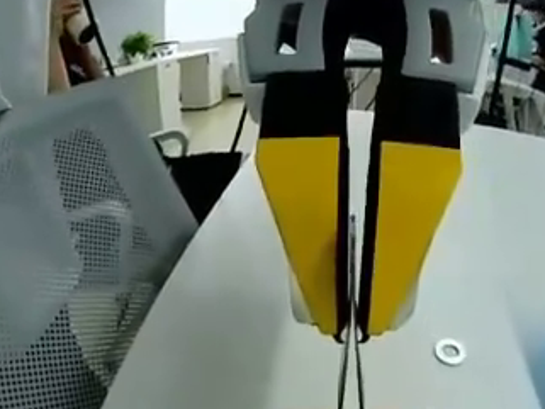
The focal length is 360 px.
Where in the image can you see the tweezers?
(347, 375)

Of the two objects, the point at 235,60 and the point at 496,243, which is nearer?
the point at 496,243

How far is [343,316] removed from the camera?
0.078m

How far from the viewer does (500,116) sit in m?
1.937

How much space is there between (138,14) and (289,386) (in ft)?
17.107

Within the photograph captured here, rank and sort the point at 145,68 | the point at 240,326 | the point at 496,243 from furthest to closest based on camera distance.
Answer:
the point at 145,68 → the point at 496,243 → the point at 240,326

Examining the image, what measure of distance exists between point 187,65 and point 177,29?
0.948m

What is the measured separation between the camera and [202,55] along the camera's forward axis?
12.873ft

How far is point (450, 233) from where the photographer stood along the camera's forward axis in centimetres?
29.8

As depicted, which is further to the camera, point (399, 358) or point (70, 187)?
point (70, 187)

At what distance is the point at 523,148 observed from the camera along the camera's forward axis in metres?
0.539

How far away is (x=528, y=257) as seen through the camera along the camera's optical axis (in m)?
0.258

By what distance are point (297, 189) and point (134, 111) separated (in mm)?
256

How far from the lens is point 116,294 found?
26.5cm

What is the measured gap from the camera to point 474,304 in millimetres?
215

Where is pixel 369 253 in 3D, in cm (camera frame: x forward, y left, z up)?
(8.0, -2.2, -1.1)

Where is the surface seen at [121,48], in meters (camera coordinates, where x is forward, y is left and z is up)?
(3.348, 1.667, 1.665)

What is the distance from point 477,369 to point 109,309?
26.2cm
